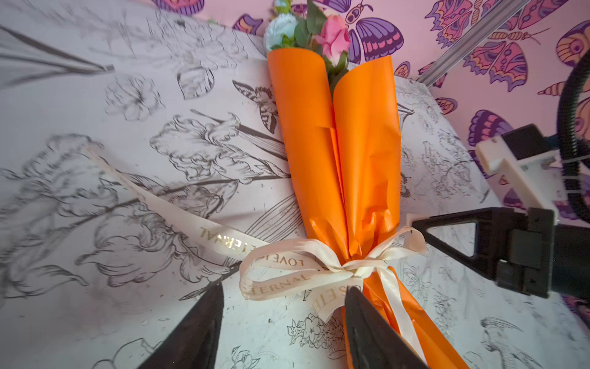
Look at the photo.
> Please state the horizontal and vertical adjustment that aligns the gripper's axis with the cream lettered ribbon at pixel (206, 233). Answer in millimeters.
The gripper should go 72 millimeters to the left and 43 millimeters down.
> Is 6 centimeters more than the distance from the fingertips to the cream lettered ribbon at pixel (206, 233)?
No
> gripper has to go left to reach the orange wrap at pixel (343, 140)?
No
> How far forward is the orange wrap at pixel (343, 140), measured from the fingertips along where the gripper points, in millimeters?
Still 155 millimeters.
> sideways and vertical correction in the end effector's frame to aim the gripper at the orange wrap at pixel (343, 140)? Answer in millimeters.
To line the gripper up with the orange wrap at pixel (343, 140) in its own frame, it should move 67 millimeters to the right and 24 millimeters up.
